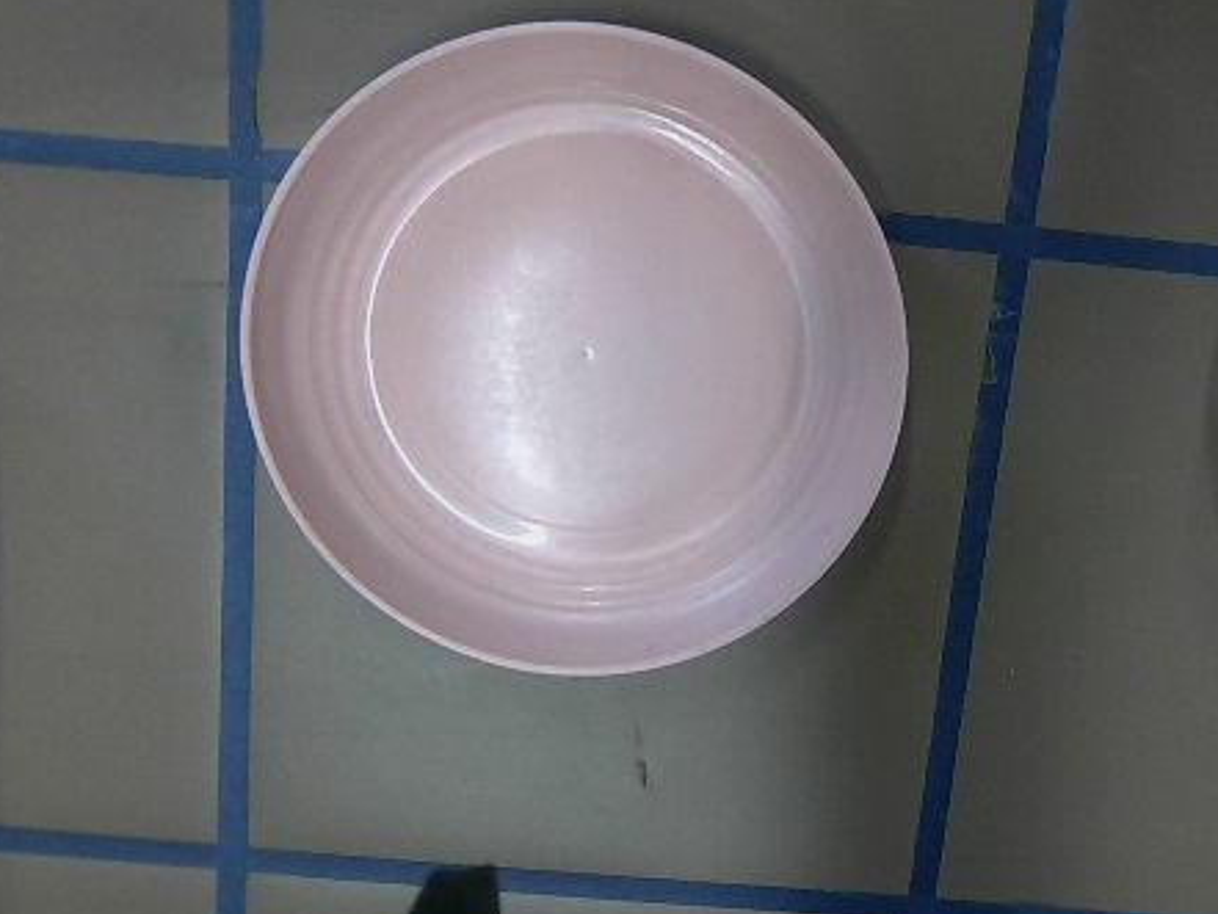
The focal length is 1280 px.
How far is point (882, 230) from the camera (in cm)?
38.9
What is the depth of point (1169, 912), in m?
0.47
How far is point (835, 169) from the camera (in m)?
0.39
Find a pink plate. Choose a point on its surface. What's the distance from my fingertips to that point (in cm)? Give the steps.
Where the fingertips would meet: pixel (883, 889), depth: about 16.0 cm
Pink plate: pixel (575, 316), depth: about 41.2 cm
Forward = object depth - fingertip depth = 41.2 - 16.0 = 25.2 cm
Right of the fingertips: about -7.9 cm
Down from the fingertips: about -9.4 cm
Straight-line distance = sqrt(forward^2 + right^2 + down^2) = sqrt(25.2^2 + (-7.9)^2 + (-9.4)^2) = 28.0 cm
